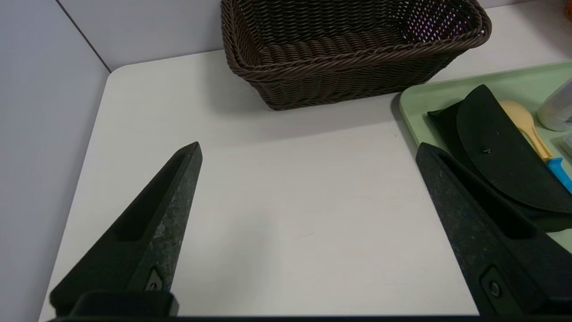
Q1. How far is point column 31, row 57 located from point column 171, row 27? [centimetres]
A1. 18 cm or so.

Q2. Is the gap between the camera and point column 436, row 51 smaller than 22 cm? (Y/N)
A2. N

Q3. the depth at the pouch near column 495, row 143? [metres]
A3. 0.30 m or so.

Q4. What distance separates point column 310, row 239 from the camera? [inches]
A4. Roughly 12 in.

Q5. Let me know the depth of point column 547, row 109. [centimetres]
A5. Estimated at 33 cm.

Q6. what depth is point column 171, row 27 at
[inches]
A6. About 18 in.

